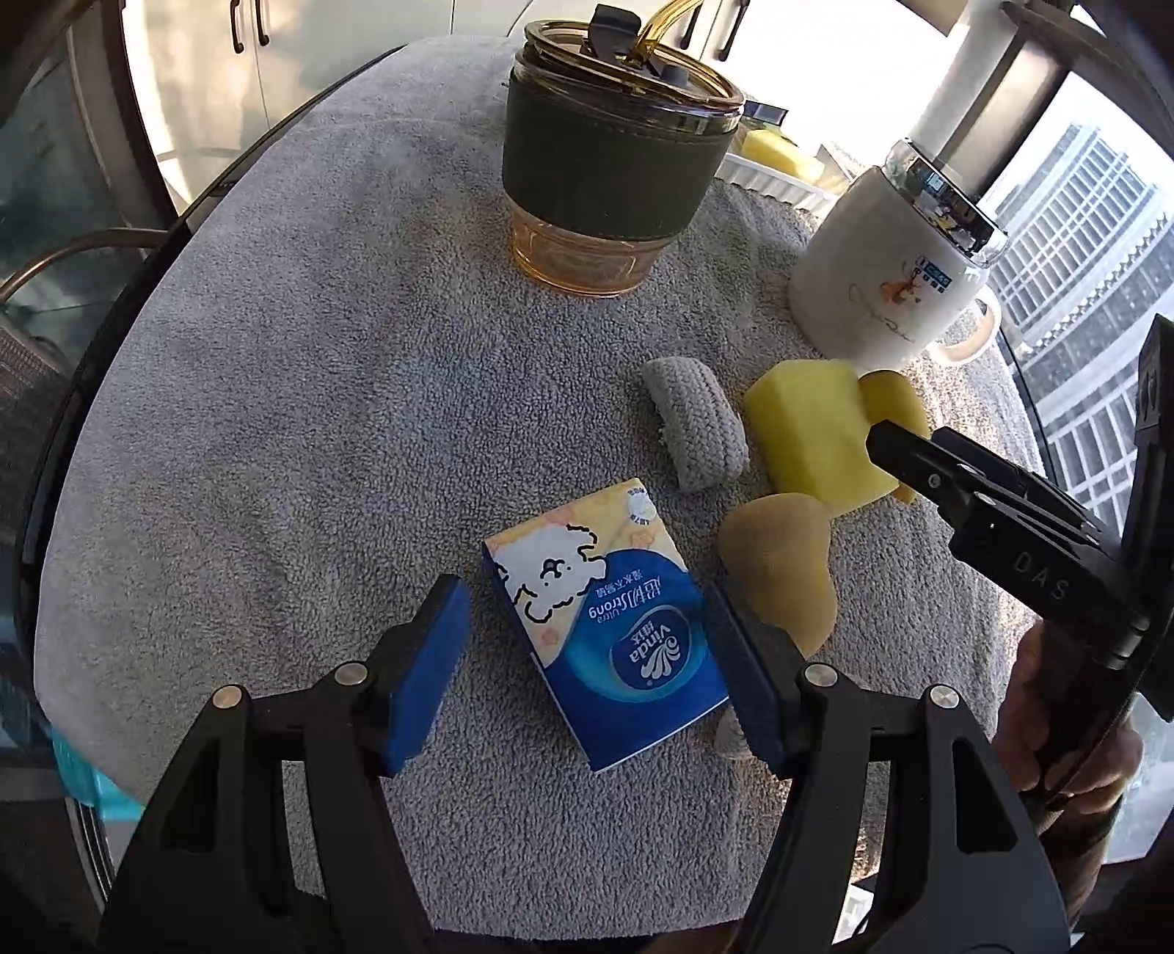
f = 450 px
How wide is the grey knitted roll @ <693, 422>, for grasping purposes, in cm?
Just about 2.7 cm.
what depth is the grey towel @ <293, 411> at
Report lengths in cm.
About 15.0 cm from the camera.
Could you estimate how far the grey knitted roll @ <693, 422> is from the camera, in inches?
About 6.2 in from the camera.
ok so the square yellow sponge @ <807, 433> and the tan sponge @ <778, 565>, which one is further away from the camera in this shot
Probably the square yellow sponge.
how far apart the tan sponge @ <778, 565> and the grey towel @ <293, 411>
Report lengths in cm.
Around 18.2 cm.
